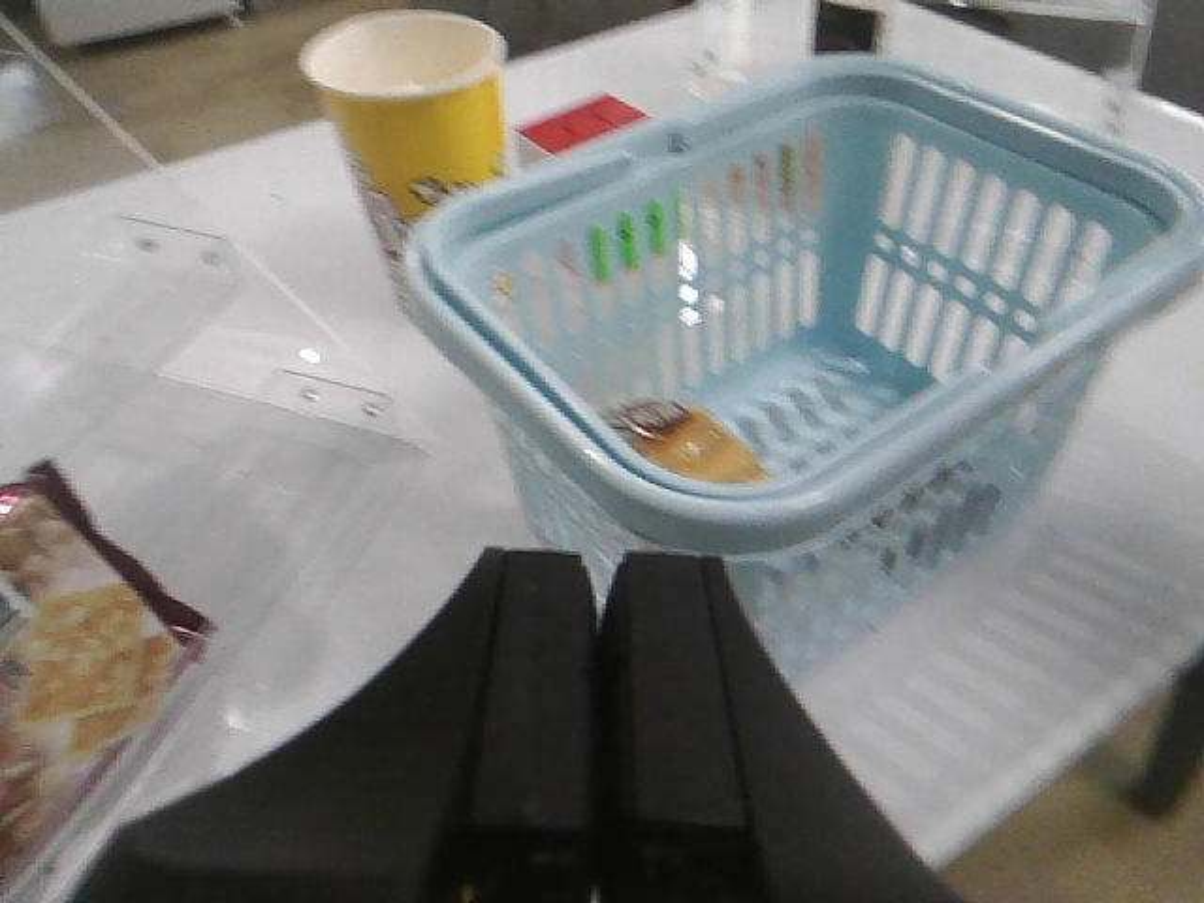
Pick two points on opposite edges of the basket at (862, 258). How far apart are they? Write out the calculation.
Physical span ~ 26.4 cm
Opposite edges: (716, 102), (971, 539)
Span in the image = sqrt((971 - 716)**2 + (539 - 102)**2) = 506 px
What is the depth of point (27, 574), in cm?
38.0
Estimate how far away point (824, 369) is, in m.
0.590
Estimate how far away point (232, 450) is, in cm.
57.1
